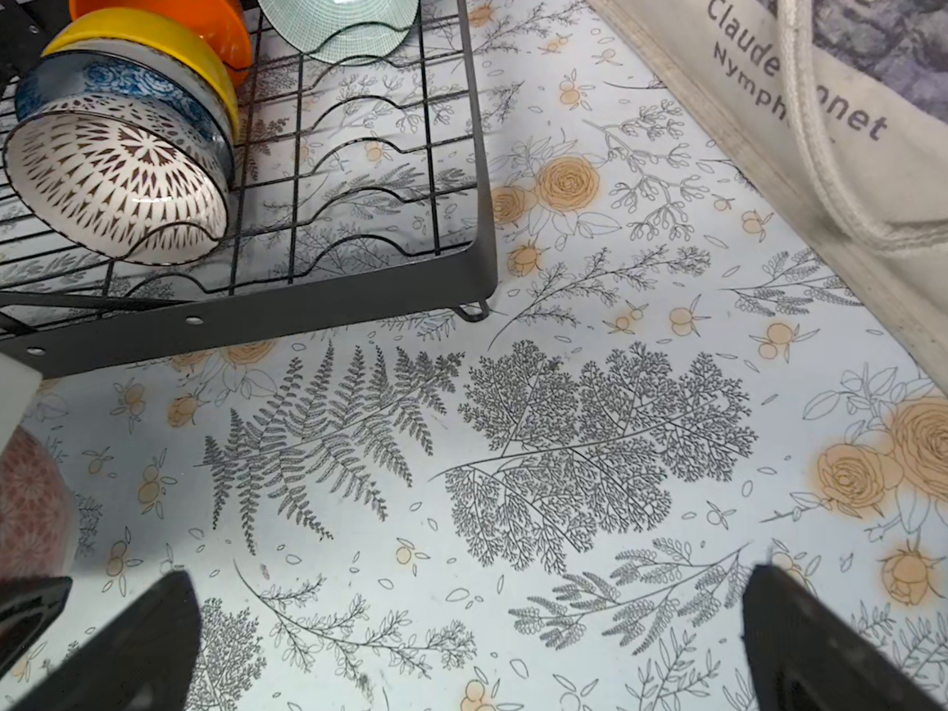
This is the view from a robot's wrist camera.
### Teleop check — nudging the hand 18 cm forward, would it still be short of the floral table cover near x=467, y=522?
nope

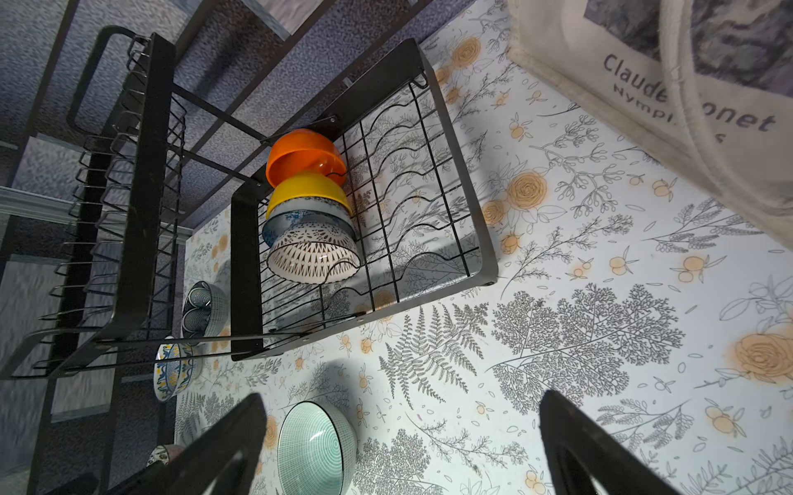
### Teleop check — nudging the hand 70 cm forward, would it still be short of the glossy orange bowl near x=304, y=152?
nope

